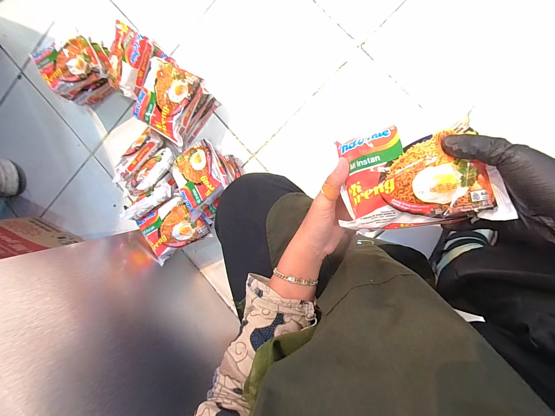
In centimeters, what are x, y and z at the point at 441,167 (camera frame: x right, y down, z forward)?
(15.2, -3.8, 23.3)

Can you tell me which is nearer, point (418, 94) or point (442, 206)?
point (442, 206)

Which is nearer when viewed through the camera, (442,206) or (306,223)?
(442,206)

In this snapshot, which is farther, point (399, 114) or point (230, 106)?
point (230, 106)

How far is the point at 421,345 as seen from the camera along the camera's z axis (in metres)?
0.190

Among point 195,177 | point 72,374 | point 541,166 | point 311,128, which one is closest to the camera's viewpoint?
point 541,166

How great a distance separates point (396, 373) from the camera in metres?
0.191

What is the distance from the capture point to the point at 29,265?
0.323m

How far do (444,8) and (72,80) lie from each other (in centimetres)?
72.5

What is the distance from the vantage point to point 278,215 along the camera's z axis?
14.36 inches

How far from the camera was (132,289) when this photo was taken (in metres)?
0.493

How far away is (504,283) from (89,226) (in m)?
0.793

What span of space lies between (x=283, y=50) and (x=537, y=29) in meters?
0.454

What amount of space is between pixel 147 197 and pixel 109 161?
23.7 centimetres

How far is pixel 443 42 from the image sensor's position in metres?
0.461

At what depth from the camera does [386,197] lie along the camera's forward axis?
246 millimetres

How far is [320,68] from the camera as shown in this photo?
506mm

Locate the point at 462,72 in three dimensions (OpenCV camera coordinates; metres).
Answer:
(0.339, -0.251, 0.460)

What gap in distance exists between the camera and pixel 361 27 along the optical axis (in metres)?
0.484

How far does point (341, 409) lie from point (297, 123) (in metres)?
0.473

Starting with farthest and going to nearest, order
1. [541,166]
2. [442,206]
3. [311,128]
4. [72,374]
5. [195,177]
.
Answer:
[311,128] > [195,177] > [72,374] > [442,206] > [541,166]

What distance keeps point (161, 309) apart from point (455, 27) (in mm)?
801

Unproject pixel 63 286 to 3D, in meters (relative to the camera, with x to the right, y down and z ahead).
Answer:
(-0.298, 0.108, 0.344)
